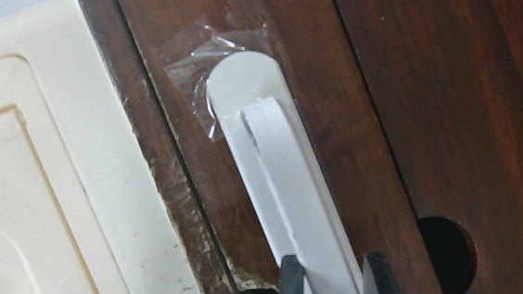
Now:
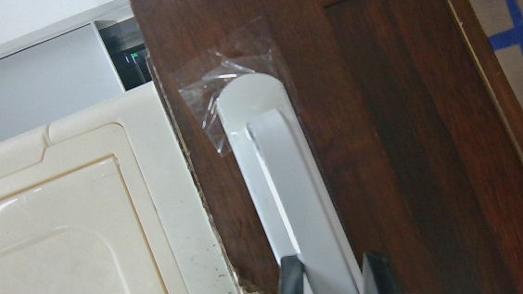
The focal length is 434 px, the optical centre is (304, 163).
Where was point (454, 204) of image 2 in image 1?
[520, 192]
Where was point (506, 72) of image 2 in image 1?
out of view
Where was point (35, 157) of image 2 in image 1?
out of view
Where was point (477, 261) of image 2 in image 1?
out of view
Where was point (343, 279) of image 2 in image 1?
moved
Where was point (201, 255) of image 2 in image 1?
[157, 260]
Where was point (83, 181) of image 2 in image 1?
out of view
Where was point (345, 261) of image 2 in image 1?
moved
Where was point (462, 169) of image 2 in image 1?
out of view
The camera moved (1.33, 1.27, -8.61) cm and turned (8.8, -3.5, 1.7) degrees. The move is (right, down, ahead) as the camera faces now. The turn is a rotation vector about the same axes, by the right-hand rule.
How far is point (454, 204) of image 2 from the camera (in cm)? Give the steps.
In image 1: (520, 192)
Lens distortion: small
Without the rotation = (520, 192) rotated by (-8.8, 3.5, -1.7) degrees = (561, 255)
Shift in x = 561 - 454 = 107 px
Pixels from centre = 561 - 304 = 257 px
Depth = (focal length × move right - pixels from centre × move ahead) / shift = (434 × 1.33 - 257 × (-8.61)) / 107 = (577.22 - (-2212.77)) / 107 = 2789.99 / 107 = 26.1 cm
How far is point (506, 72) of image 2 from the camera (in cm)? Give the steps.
In image 1: out of view, so can't triangulate
Depth ≈ 26.7 cm
